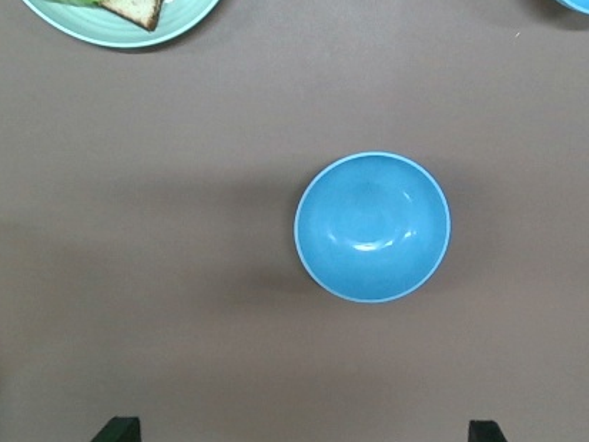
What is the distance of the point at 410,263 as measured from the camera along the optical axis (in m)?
0.50

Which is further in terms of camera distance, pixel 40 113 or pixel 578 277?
pixel 578 277

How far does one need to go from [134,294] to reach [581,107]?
1.497ft

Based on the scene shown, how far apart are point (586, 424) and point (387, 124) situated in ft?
1.31

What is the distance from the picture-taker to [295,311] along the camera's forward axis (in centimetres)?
54.6

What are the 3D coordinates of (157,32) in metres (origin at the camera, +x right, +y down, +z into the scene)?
(-0.113, -0.158, 0.471)

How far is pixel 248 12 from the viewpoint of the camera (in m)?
0.47

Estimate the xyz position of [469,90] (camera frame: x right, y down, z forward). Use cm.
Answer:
(15.9, -11.8, 48.8)

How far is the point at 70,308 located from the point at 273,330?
195mm

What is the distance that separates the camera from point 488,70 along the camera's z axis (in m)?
0.48

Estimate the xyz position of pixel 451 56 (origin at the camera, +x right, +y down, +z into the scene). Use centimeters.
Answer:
(14.0, -14.7, 48.1)

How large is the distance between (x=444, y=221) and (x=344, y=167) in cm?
10.1

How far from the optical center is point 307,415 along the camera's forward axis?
577mm

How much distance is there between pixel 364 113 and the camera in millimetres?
495

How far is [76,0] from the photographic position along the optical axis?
46.1 centimetres

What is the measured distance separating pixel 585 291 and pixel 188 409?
0.42 metres

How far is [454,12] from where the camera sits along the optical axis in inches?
18.54

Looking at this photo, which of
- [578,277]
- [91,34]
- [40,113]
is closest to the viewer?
[91,34]

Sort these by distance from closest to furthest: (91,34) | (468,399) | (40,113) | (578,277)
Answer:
(91,34) < (40,113) < (578,277) < (468,399)

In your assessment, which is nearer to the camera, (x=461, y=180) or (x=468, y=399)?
(x=461, y=180)

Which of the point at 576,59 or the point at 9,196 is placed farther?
the point at 9,196

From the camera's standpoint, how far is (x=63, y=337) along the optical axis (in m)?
0.56

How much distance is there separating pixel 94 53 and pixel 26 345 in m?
0.29
